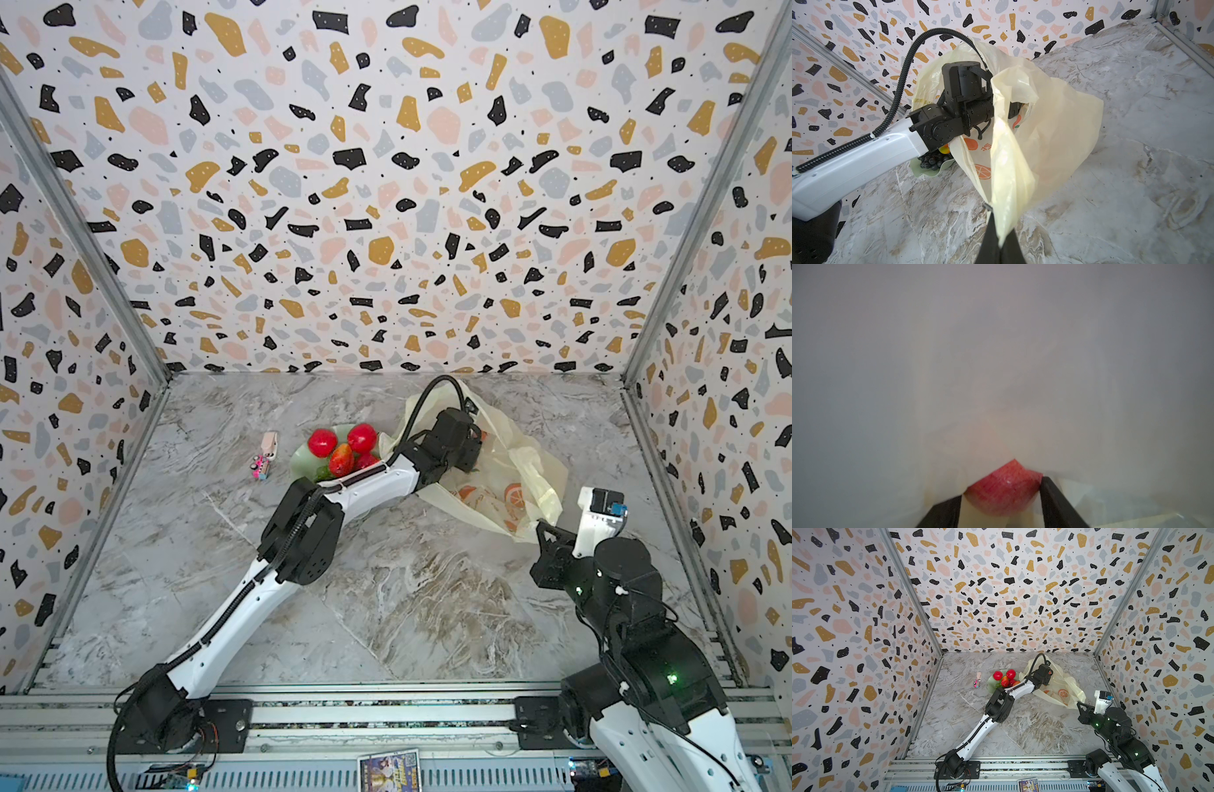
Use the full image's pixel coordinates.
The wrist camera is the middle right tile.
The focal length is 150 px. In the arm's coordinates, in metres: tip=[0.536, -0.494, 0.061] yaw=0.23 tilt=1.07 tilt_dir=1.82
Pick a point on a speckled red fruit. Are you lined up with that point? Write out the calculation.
Speckled red fruit: pixel (1004, 490)
Where the gripper would land if lowered straight down: (1000, 484)
Offset right in the picture ≈ 0.002 m
Offset up in the picture ≈ -0.004 m
Picture right, in the arm's axes = (cos(yaw), sin(yaw)) = (cos(0.23), sin(0.23)) = (0.974, 0.228)
Picture up, in the arm's axes = (-sin(yaw), cos(yaw)) = (-0.228, 0.974)
Move = offset right * picture right + offset up * picture up = 0.002 * (0.974, 0.228) + (-0.004) * (-0.228, 0.974) = (0.003, -0.003) m
New position = tip + move = (0.536, -0.494) + (0.003, -0.003) = (0.539, -0.497) m
Distance to move = sqrt(0.003^2 + (-0.003)^2) = 0.004 m
Lined up (within 0.02 m)? 0.004 < 0.02, so yes
